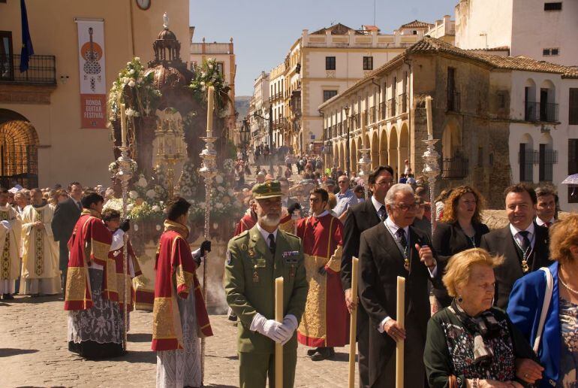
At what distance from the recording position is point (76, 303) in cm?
832

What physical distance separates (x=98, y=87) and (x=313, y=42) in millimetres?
42657

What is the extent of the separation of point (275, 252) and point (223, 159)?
7.31 m

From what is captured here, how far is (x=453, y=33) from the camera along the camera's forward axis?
53594 millimetres

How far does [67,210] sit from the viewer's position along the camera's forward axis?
12.8 meters

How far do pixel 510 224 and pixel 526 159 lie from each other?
35586mm

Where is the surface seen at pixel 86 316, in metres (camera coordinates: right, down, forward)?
(-2.43, 1.47, 8.49)

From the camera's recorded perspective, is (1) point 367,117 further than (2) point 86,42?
Yes

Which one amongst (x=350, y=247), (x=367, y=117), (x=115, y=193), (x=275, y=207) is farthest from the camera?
(x=367, y=117)

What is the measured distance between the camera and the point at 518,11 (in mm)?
40719

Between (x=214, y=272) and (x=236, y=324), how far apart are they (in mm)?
1426

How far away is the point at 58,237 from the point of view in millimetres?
12891

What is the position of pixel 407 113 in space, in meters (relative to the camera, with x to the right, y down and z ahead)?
(5.76, -3.91, 34.22)

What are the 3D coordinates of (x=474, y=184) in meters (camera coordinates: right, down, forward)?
(9.66, -0.49, 36.88)

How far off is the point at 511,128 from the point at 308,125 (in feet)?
101

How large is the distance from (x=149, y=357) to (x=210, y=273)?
296 centimetres

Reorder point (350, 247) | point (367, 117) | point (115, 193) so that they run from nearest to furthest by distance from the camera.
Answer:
point (350, 247)
point (115, 193)
point (367, 117)

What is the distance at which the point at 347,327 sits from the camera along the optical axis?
8586 millimetres

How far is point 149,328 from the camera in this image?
10.2 m

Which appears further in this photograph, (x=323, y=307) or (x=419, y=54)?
(x=419, y=54)

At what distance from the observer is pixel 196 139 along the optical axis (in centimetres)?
1252

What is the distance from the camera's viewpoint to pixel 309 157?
4897 centimetres
